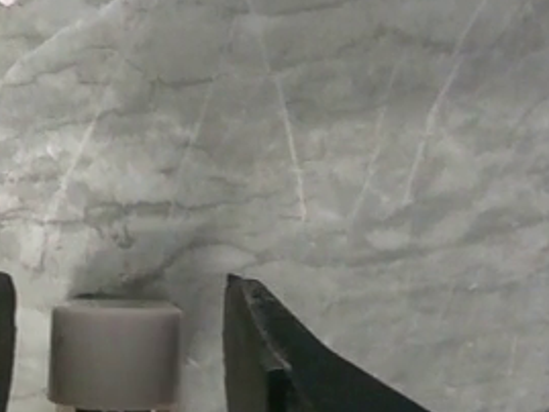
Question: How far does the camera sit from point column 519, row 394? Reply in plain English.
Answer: 23.6 centimetres or so.

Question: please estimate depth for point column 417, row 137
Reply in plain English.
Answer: About 20.1 centimetres.

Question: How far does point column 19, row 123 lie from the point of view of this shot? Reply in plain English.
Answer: Close to 18.6 centimetres.

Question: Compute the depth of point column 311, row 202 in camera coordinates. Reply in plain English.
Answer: I'd estimate 20.4 centimetres.

